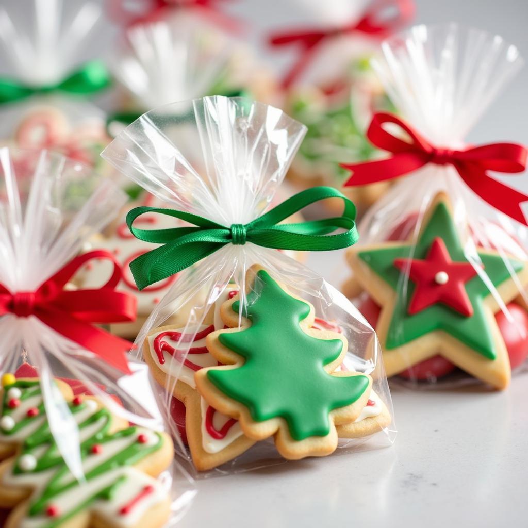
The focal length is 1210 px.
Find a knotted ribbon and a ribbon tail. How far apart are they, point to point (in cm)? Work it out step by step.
Knotted ribbon: pixel (239, 234), depth ≈ 51.3 cm
Ribbon tail: pixel (89, 337), depth ≈ 48.5 cm
Difference across the image ≈ 7.3 cm
Depth difference = 51.3 − 48.5 = 2.8 cm
Straight-line distance = √(difference across the image² + depth difference²) = √(7.3² + 2.8²) = 7.8 cm
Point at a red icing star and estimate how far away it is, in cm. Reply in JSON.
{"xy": [438, 280], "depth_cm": 56.3}
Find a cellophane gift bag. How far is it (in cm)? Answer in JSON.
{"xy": [247, 294], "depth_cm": 51.1}
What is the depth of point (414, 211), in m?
0.606
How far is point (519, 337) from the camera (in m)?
0.566
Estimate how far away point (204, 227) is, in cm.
51.9
